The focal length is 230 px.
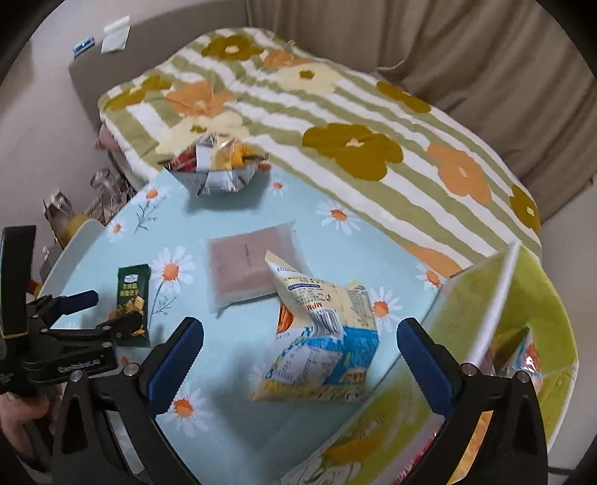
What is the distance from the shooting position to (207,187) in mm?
232

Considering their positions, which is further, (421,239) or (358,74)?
(358,74)

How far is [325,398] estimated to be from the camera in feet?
0.565

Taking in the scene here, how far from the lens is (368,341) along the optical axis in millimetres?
169

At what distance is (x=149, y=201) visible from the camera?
270mm

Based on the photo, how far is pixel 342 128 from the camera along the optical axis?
0.628 meters

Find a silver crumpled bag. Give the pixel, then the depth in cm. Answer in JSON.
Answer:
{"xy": [216, 172], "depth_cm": 22.4}

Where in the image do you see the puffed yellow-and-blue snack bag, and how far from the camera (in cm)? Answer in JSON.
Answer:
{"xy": [321, 354], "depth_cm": 14.6}

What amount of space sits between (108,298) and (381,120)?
35.07 inches

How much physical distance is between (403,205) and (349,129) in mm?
303

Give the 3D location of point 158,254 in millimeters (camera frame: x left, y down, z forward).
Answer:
(172, -1, 241)

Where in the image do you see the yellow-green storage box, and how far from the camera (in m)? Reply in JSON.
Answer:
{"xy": [485, 299], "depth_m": 0.124}

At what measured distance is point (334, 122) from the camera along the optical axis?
64.0 cm

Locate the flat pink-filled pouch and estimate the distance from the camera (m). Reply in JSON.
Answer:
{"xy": [246, 267], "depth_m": 0.208}

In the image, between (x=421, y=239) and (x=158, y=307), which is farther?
(x=421, y=239)

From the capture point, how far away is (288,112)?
2.098 ft

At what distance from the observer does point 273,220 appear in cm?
27.1

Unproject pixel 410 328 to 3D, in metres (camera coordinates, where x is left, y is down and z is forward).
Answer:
(-0.052, 0.034, 0.094)

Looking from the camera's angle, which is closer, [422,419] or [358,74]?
[422,419]

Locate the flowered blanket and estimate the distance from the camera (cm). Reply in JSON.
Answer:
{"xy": [355, 123], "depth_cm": 65.0}

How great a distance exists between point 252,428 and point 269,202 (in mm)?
260

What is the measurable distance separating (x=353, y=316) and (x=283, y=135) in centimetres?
55.8
